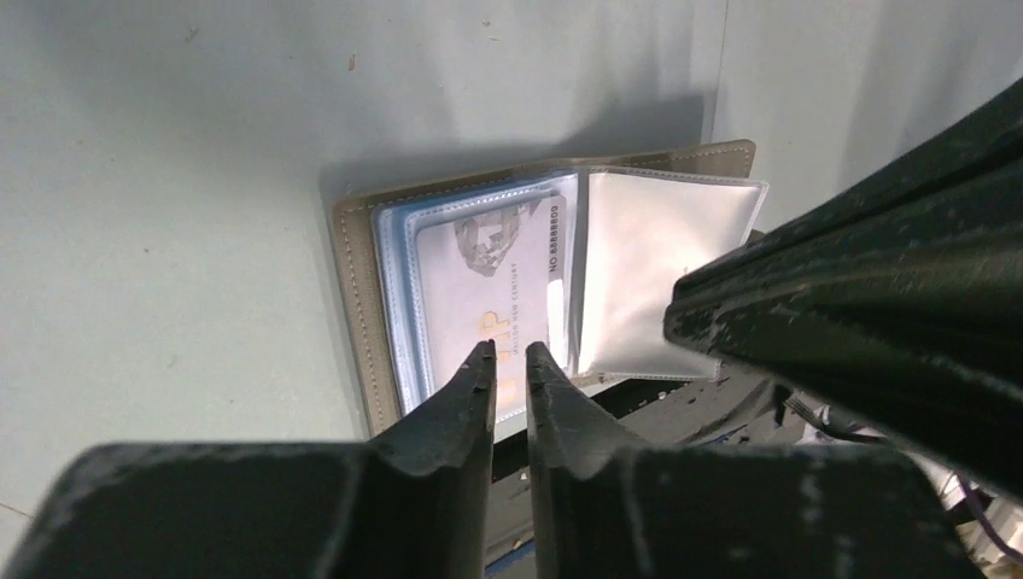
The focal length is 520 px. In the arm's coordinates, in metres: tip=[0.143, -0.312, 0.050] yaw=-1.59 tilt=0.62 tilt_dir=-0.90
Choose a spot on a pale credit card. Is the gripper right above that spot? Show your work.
Pale credit card: pixel (491, 253)
Where the gripper would land: (465, 310)
Offset right in the picture ≈ 0.010 m
Offset up in the picture ≈ 0.018 m
Picture right, in the arm's axes = (cos(yaw), sin(yaw)) = (cos(-1.59), sin(-1.59)) = (-0.019, -1.000)
Picture up, in the arm's axes = (-sin(yaw), cos(yaw)) = (1.000, -0.019)
Move = offset right × picture right + offset up × picture up = 0.010 × (-0.019, -1.000) + 0.018 × (1.000, -0.019) = (0.018, -0.010) m
New position = tip + move = (0.143, -0.312) + (0.018, -0.010) = (0.161, -0.322) m
Distance to move = √(0.018² + (-0.010)²) = 0.021 m
Lined up (within 0.02 m)? 0.021 ≥ 0.02, so no
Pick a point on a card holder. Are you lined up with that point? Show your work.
Card holder: pixel (723, 159)
Where the gripper would land: (465, 310)
Offset right in the picture ≈ 0.117 m
Offset up in the picture ≈ 0.034 m
Picture right, in the arm's axes = (cos(yaw), sin(yaw)) = (cos(-1.59), sin(-1.59)) = (-0.019, -1.000)
Picture up, in the arm's axes = (-sin(yaw), cos(yaw)) = (1.000, -0.019)
Move = offset right × picture right + offset up × picture up = 0.117 × (-0.019, -1.000) + 0.034 × (1.000, -0.019) = (0.032, -0.118) m
New position = tip + move = (0.143, -0.312) + (0.032, -0.118) = (0.175, -0.430) m
Distance to move = √(0.032² + (-0.118)²) = 0.122 m
Lined up (within 0.02 m)? 0.122 ≥ 0.02, so no
